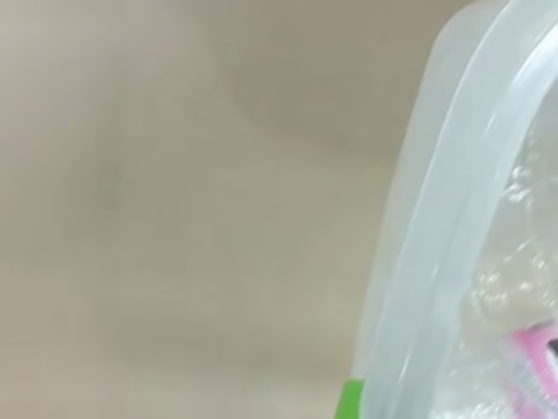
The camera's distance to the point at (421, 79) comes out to 30.0 cm.
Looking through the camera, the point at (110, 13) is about 27.8 cm away.
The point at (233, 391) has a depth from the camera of 35.5 cm.
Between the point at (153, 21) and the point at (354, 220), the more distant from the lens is the point at (354, 220).
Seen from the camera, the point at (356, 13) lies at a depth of 28.8 cm.
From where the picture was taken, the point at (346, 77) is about 29.8 cm away.
